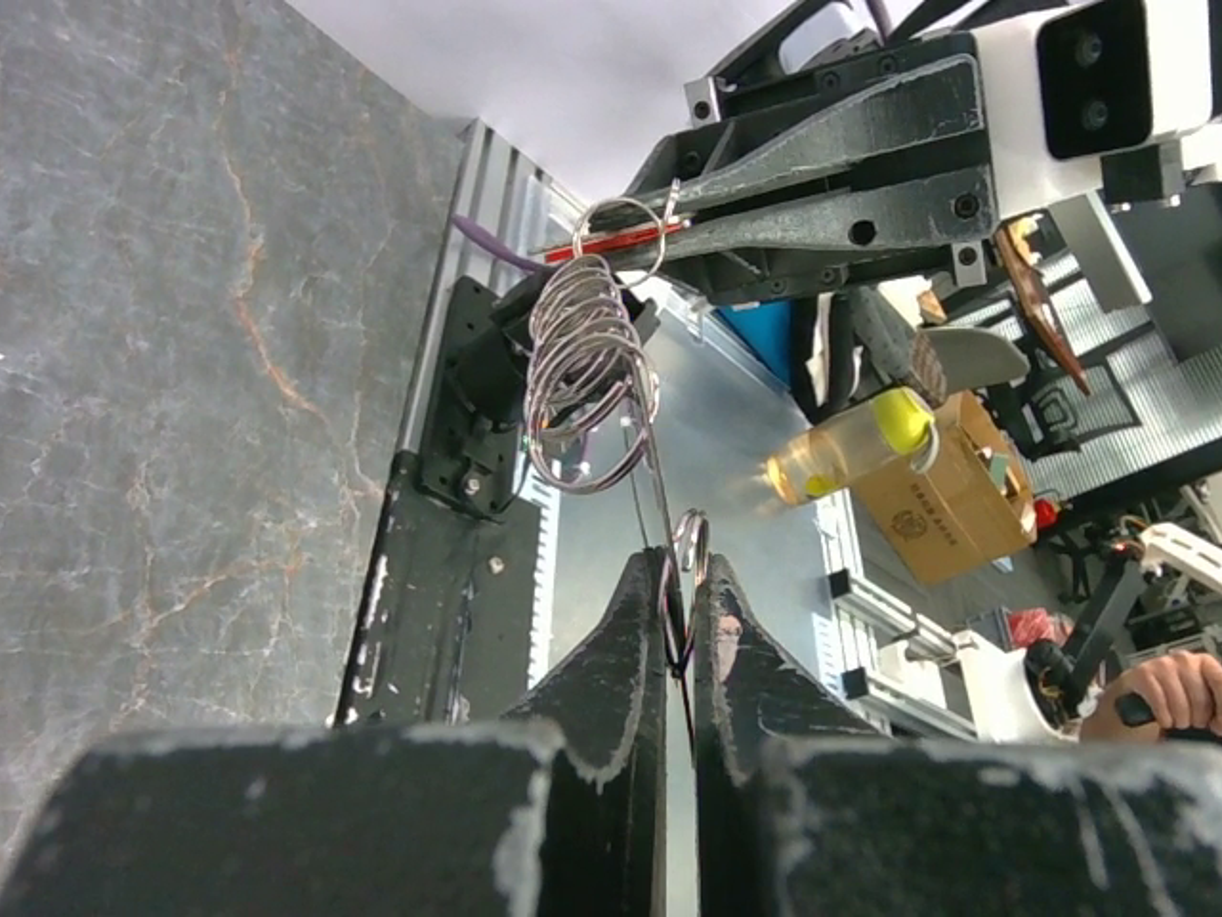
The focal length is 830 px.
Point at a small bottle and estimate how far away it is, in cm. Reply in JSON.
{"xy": [879, 430], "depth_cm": 82.7}
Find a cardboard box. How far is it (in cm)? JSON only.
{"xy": [946, 514], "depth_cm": 301.9}
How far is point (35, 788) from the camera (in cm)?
31.6
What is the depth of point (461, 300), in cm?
61.1
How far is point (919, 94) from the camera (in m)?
0.239
